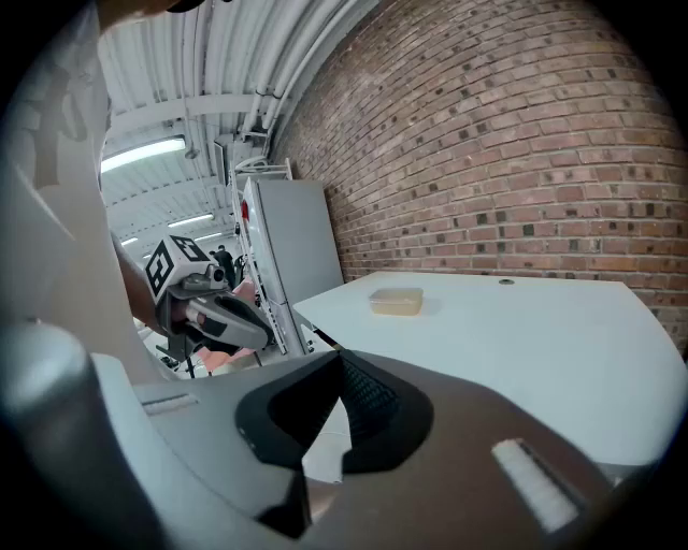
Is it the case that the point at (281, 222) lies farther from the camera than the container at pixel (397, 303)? yes
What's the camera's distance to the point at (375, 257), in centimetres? 105.7 centimetres
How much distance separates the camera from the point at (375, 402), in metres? 0.064 metres
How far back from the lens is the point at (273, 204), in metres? 0.970 metres
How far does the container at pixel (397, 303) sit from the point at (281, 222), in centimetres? 89.9 centimetres
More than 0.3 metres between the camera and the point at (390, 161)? yes
